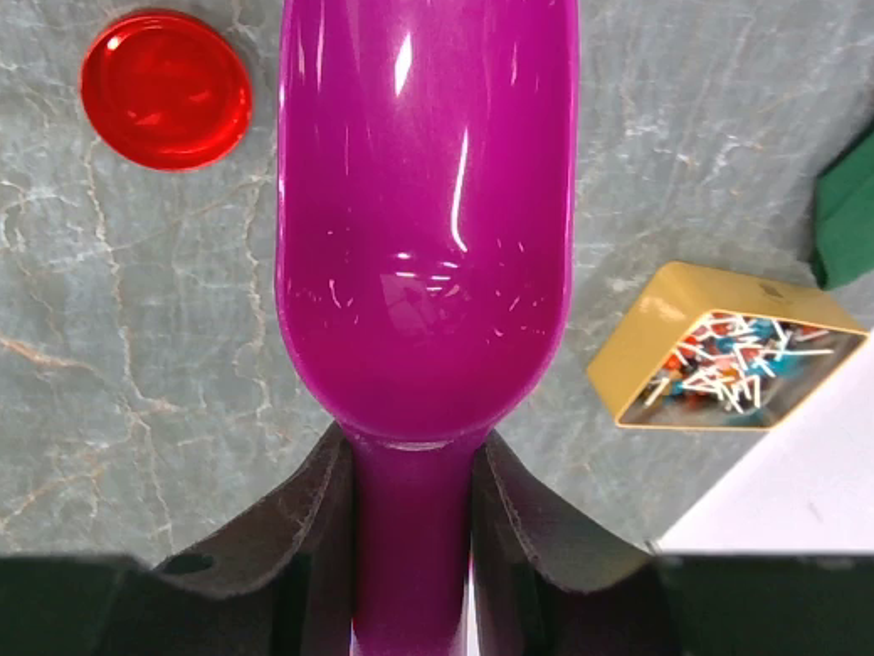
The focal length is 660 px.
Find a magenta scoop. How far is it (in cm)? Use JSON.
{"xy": [432, 71], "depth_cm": 10.8}
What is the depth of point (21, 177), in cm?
27.9
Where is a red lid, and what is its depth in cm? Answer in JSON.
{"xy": [163, 84], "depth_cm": 26.4}
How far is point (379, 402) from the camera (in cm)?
11.7
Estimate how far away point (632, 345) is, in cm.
45.8
